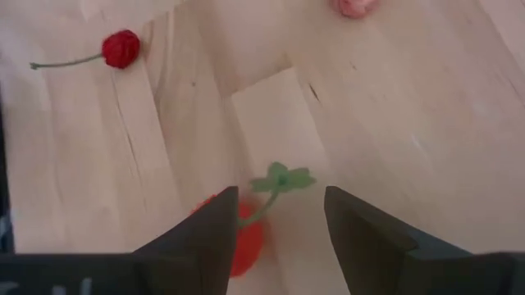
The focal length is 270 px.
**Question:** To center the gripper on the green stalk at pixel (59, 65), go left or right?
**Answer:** left

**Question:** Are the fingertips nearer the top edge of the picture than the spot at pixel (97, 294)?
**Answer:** yes

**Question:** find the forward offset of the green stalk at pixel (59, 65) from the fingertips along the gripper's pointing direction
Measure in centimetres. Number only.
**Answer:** 12.7

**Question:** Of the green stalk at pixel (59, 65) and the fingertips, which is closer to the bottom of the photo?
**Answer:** the fingertips

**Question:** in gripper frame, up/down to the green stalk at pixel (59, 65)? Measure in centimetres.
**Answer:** 4.5 up

